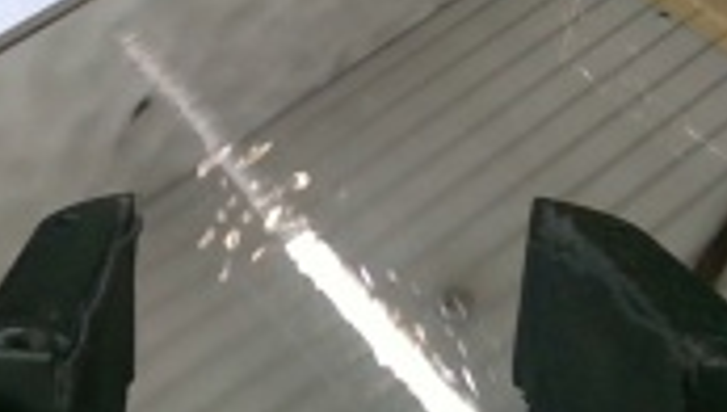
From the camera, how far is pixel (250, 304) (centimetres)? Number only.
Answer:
22.6
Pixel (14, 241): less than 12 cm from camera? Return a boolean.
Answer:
false
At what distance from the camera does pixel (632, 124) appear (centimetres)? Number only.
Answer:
25.3
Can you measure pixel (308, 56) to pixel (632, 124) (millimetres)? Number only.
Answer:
87
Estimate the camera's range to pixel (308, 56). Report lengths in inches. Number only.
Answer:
9.8
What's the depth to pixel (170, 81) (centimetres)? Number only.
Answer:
21.7
